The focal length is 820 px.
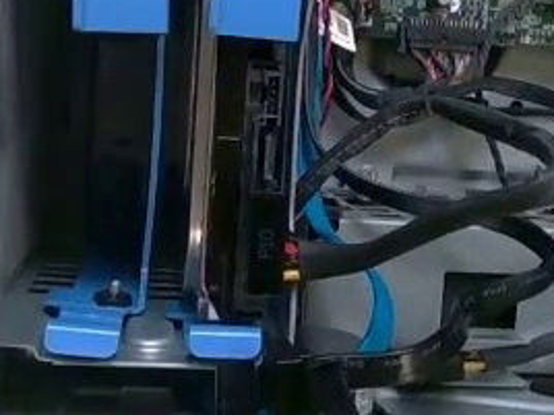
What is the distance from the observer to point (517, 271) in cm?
26.1

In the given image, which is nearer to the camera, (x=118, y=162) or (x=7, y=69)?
(x=7, y=69)

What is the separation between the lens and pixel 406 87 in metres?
0.331

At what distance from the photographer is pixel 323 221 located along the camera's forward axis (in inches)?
9.52

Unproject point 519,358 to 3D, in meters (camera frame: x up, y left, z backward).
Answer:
(-0.045, -0.072, -0.254)

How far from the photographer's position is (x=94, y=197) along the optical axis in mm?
316

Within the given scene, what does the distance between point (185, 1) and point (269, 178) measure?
49 millimetres

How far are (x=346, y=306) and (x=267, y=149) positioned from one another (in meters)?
0.077

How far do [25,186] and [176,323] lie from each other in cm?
6.3

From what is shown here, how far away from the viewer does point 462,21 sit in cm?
32.7

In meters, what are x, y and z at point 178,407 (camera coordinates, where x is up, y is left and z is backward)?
(-0.044, 0.022, -0.183)

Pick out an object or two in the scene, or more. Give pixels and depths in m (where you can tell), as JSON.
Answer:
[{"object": "disk", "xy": [244, 155], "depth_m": 0.190}, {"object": "black wire", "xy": [542, 190]}]

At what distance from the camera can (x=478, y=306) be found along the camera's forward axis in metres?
0.257

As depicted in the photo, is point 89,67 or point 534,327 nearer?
point 534,327

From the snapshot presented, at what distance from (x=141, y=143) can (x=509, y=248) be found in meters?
0.142

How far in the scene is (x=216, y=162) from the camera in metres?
0.191

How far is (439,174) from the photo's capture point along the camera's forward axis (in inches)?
13.77

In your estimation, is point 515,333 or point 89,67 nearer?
point 515,333
